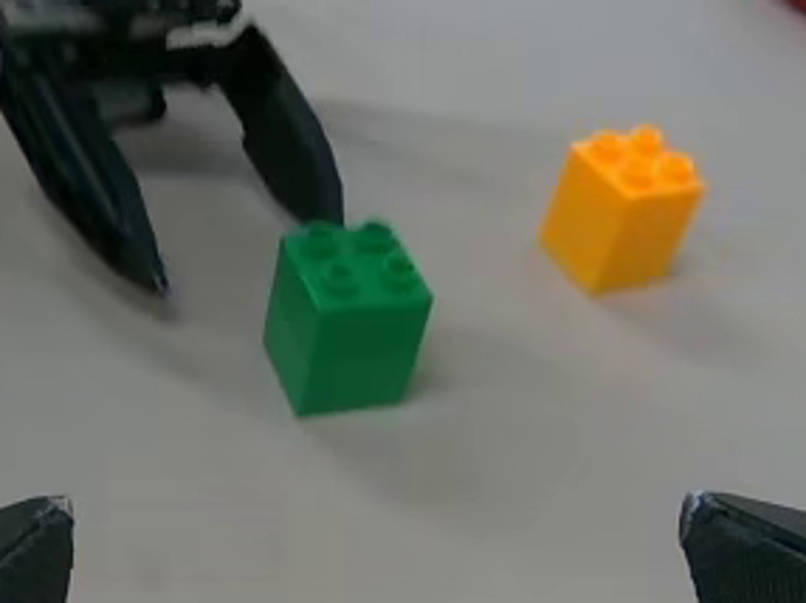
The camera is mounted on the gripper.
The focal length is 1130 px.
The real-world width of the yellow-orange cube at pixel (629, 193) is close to four centimetres.
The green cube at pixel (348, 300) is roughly four centimetres across.
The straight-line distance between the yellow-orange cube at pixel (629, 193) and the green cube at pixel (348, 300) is eleven centimetres.
